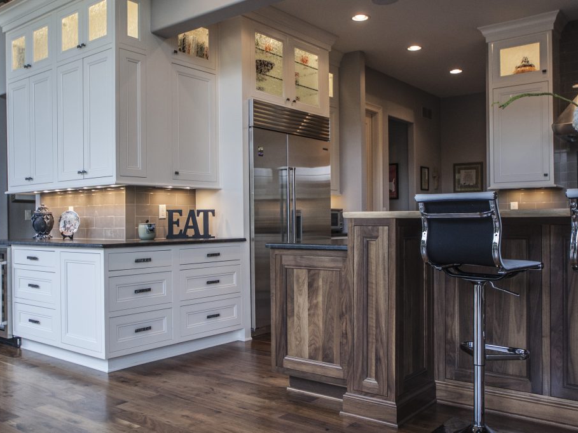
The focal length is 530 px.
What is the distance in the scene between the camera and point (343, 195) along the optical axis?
6391 millimetres

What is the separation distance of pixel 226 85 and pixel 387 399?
315 centimetres

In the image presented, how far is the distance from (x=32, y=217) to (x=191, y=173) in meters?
1.48

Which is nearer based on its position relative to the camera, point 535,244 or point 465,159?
point 535,244

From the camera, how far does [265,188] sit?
4757 mm

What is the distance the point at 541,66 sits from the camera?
17.5 feet

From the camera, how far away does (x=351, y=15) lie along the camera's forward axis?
16.8ft

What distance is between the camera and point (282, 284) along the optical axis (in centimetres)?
316

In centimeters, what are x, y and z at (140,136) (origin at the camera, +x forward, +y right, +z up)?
(416, -116, 63)

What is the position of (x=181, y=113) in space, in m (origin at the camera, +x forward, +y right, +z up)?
(4.51, -0.91, 0.87)

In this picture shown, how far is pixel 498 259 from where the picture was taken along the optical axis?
7.07 ft

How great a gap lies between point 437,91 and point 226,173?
4706 mm

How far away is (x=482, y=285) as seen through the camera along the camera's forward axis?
2.34m

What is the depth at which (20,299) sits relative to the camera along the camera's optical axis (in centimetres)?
439

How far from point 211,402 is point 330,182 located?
3.07m

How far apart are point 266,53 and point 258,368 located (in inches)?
113

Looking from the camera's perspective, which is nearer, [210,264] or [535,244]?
[535,244]

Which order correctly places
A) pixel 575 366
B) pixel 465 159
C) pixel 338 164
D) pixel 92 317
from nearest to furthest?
pixel 575 366
pixel 92 317
pixel 338 164
pixel 465 159

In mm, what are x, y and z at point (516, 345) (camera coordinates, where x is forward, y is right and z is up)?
(2746, 1162, -659)

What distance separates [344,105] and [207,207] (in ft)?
7.83

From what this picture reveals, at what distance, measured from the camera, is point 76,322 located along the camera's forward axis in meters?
3.85

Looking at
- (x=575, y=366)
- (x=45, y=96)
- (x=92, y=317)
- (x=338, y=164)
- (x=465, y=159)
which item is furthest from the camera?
(x=465, y=159)

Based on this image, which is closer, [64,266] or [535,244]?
[535,244]
